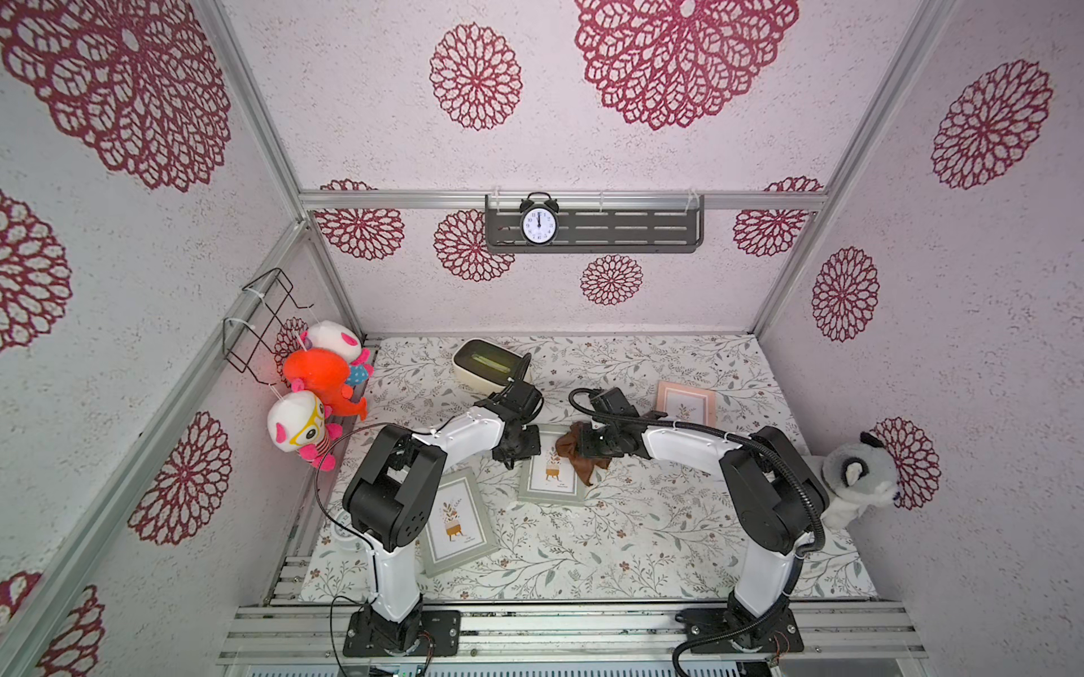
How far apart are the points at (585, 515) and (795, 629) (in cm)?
42.0
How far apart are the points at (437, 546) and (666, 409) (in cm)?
62.0
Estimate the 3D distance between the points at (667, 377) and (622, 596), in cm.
56.9
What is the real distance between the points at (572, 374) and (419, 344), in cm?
45.3
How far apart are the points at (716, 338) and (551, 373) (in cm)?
50.4
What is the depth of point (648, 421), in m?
0.72
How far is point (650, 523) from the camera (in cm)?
88.7
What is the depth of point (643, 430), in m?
0.69
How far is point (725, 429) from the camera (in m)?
1.04
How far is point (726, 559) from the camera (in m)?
0.84
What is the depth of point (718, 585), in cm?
81.2
